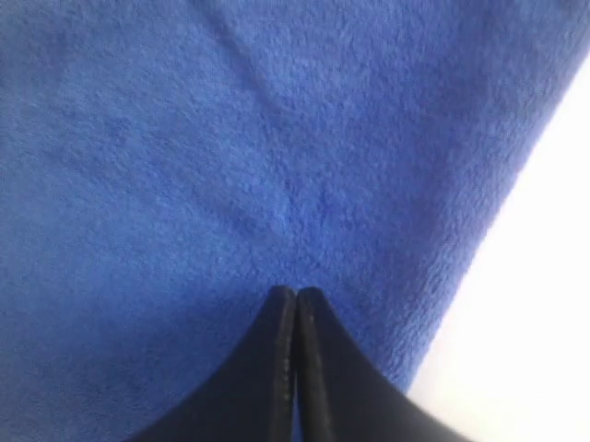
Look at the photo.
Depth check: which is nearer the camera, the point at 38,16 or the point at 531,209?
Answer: The closer one is the point at 531,209.
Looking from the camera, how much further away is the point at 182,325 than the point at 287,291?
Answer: Estimated 1.2 in.
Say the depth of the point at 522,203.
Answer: Its depth is about 5.1 in.
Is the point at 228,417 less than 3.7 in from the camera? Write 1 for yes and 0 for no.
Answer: 1
